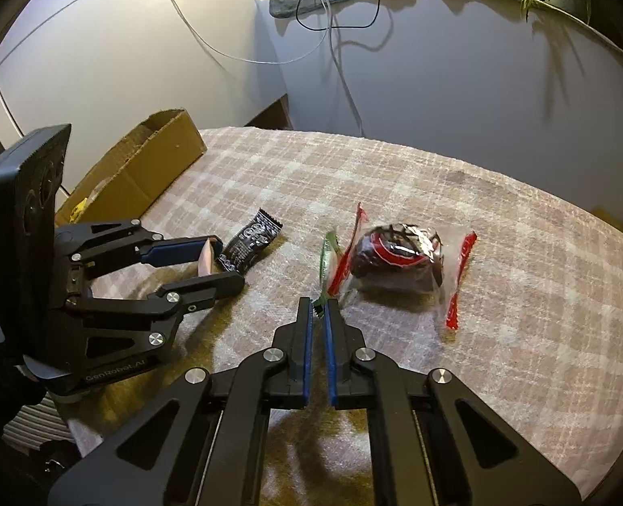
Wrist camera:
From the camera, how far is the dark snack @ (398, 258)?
102 mm.
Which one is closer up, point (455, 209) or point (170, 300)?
Point (170, 300).
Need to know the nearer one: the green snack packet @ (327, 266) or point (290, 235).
The green snack packet @ (327, 266).
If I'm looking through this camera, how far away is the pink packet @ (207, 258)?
147 mm.
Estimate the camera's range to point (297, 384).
69 mm.
